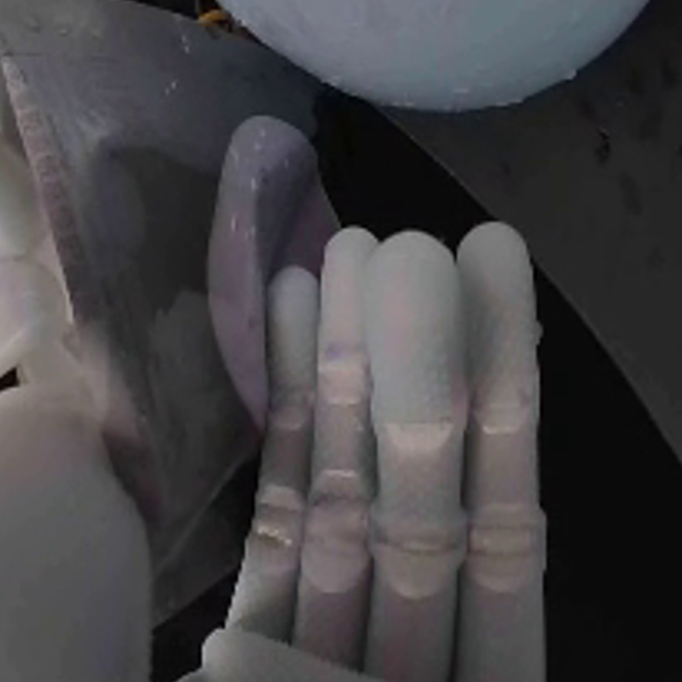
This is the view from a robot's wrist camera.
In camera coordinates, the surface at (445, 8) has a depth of 9.9cm.
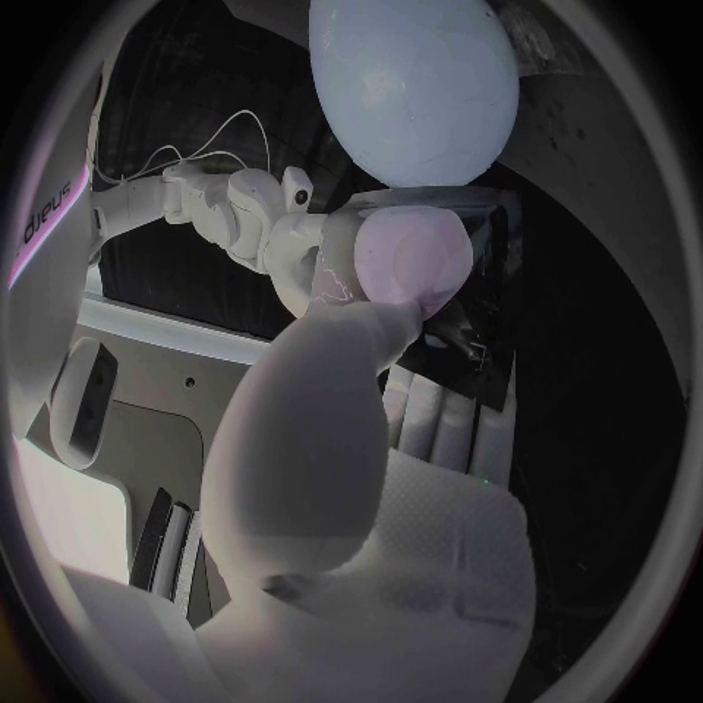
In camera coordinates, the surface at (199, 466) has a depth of 101.8cm.
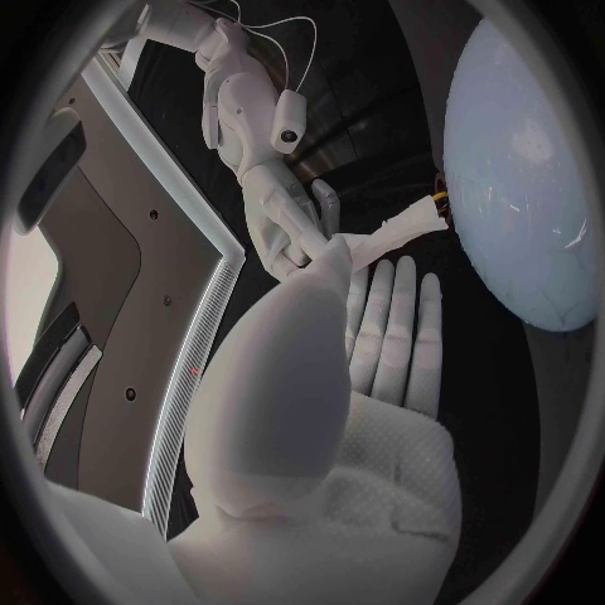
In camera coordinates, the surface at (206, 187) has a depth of 126.2cm.
